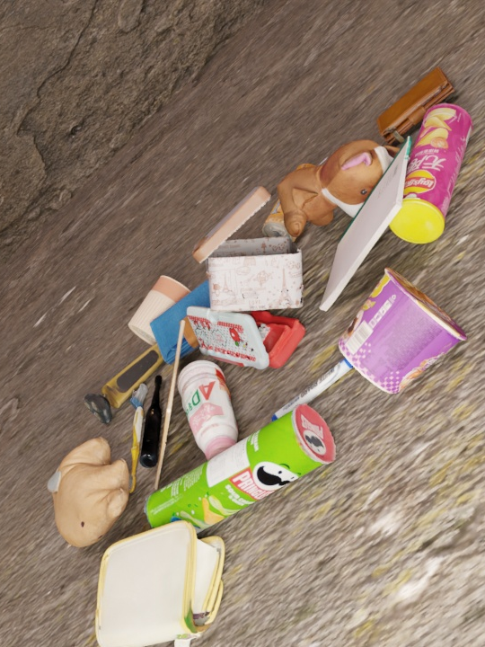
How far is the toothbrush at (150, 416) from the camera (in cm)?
126.6
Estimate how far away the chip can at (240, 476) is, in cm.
94.0
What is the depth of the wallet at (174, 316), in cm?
134.4
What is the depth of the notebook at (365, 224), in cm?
109.3
